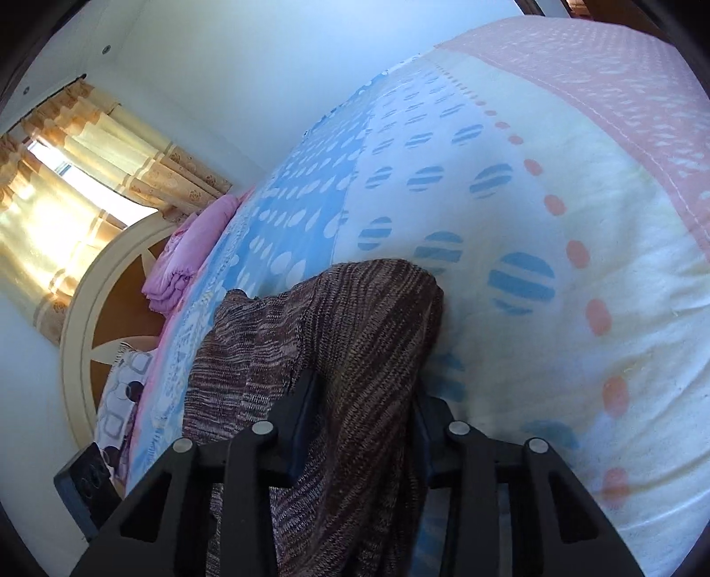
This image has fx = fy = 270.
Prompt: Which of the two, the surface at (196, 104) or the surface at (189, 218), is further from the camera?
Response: the surface at (196, 104)

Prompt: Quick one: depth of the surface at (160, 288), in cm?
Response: 98.6 centimetres

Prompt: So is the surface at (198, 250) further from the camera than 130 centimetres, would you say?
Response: no

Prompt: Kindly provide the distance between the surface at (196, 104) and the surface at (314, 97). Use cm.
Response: 103.2 centimetres

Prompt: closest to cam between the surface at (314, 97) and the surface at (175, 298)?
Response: the surface at (175, 298)

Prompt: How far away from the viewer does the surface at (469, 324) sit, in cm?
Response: 12.1 centimetres

